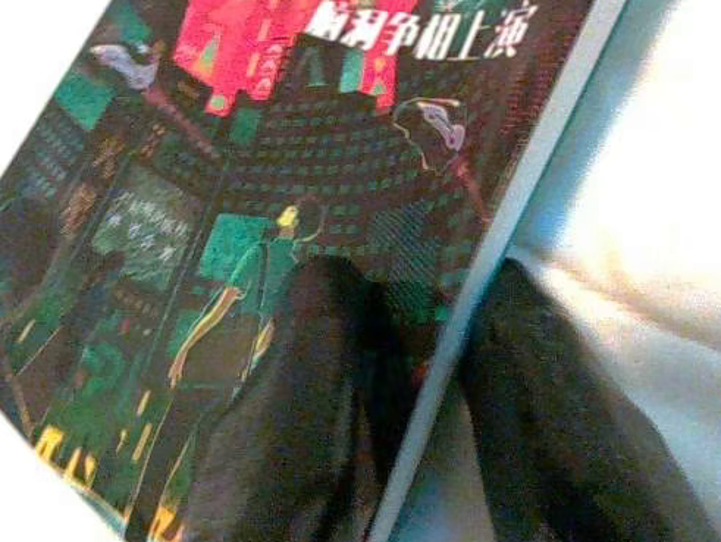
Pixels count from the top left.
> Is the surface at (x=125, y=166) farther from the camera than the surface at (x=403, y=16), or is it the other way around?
surface at (x=125, y=166)
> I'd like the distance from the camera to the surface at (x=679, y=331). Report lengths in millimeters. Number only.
82
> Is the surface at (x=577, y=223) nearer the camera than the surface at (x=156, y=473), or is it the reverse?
surface at (x=577, y=223)
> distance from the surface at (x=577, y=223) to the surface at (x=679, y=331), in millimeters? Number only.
20
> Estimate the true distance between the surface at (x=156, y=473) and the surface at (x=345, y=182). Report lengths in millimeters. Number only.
65
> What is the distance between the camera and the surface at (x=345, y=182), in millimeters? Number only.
107
